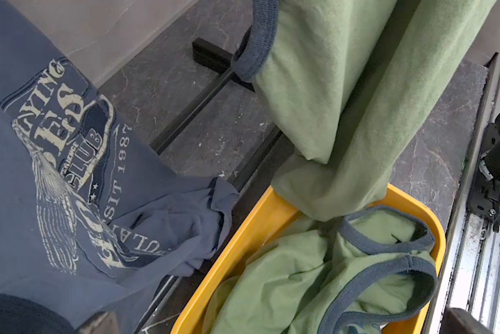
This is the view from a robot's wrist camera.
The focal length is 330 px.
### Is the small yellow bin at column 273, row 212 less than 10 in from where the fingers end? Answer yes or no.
No

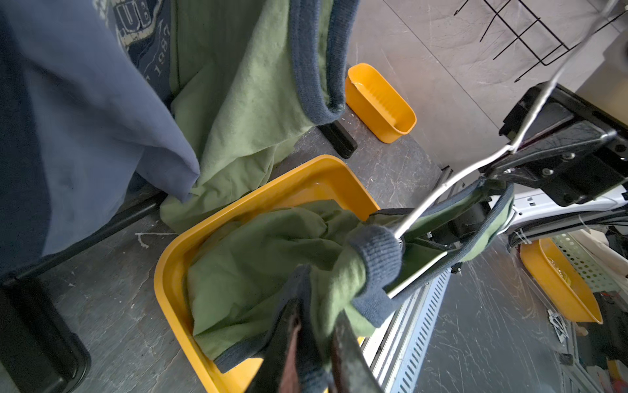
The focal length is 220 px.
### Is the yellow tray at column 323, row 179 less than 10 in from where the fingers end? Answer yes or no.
No

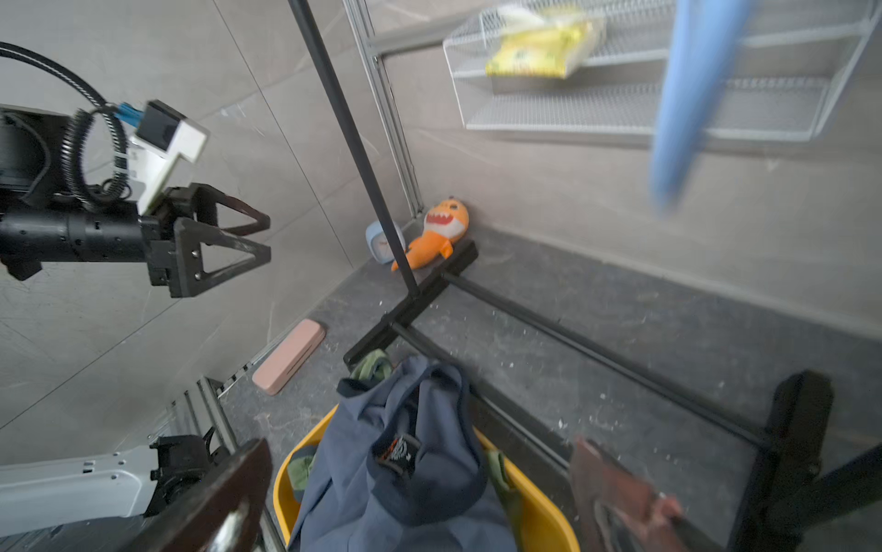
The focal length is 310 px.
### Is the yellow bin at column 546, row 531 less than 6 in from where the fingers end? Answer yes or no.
No

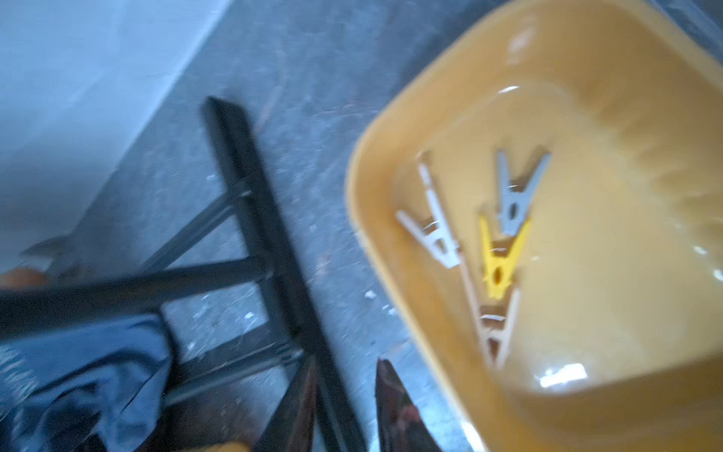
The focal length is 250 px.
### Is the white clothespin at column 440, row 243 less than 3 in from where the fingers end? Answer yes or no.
No

